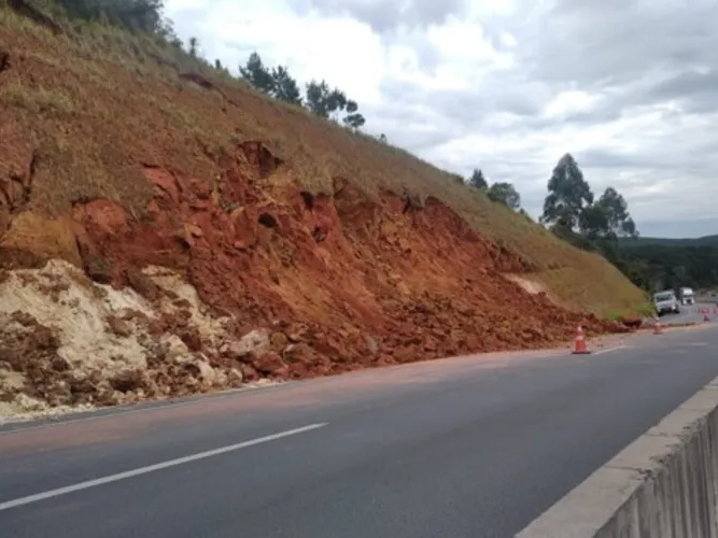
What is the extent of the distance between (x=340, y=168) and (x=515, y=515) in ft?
90.3

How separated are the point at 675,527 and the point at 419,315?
73.7 feet

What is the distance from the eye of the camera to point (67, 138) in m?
21.4

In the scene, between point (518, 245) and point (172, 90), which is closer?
point (172, 90)

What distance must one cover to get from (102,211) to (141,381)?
19.8ft

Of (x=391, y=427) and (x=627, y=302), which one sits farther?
(x=627, y=302)

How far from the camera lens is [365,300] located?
25663 mm

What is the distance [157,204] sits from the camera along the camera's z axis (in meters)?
21.9

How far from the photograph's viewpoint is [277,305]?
21525mm

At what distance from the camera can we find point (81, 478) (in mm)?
7892

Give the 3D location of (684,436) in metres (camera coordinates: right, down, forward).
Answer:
(1.81, 0.94, 4.90)

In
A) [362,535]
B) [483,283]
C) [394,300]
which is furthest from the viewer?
[483,283]

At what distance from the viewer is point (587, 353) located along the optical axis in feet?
72.8

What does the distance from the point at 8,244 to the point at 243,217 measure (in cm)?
795

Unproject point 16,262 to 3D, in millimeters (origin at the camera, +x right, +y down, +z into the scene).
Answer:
(-6230, -128, 16918)

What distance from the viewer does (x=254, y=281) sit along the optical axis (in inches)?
874

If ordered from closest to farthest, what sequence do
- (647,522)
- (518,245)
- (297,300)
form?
1. (647,522)
2. (297,300)
3. (518,245)

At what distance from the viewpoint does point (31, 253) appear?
17.3 metres

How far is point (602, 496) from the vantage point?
354cm

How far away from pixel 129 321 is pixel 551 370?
8.18 m

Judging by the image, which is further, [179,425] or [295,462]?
[179,425]

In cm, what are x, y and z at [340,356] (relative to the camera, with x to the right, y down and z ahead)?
(-40, 194, 1992)

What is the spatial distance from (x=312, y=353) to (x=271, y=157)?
1069 centimetres
